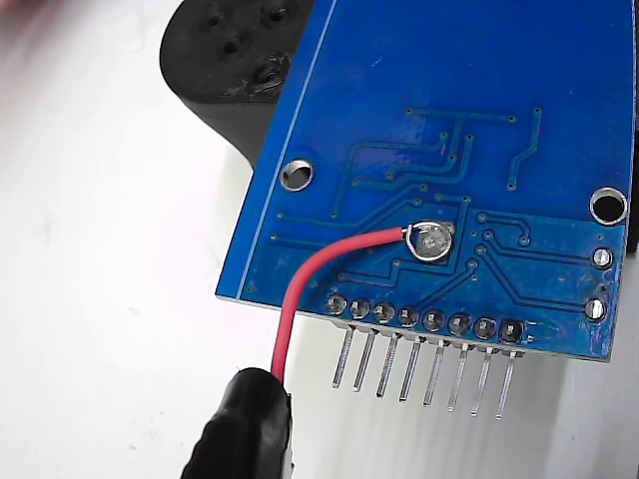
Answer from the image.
the point at (29, 381) vs the point at (524, 73), which is further away
Reply in plain English.
The point at (29, 381) sits farther back.

closer to camera: the point at (75, 23) or the point at (433, 422)? Reply in plain English.
the point at (433, 422)

Estimate how far from the lens the point at (546, 30) is. Reply in plain English.
About 14.6 cm from the camera.

Find the distance between the point at (534, 200) and the point at (29, 381). Reply in plain English.
It comes to 22.5 cm.

